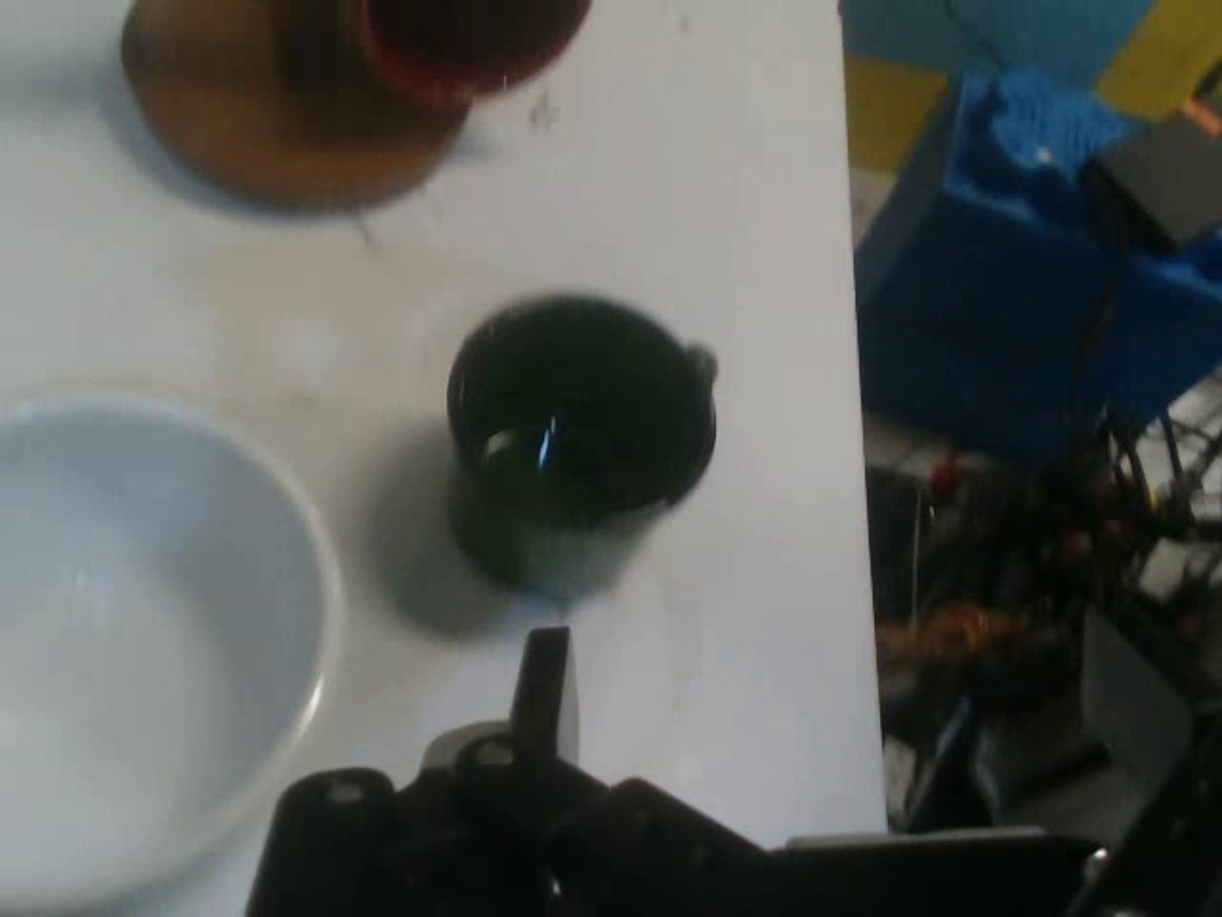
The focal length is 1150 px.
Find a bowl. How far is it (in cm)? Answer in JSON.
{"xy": [136, 631], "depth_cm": 36.7}
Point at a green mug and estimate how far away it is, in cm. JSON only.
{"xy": [573, 442], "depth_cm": 42.1}
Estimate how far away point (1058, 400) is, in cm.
103.1
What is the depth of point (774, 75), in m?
0.586
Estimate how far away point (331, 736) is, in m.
0.377
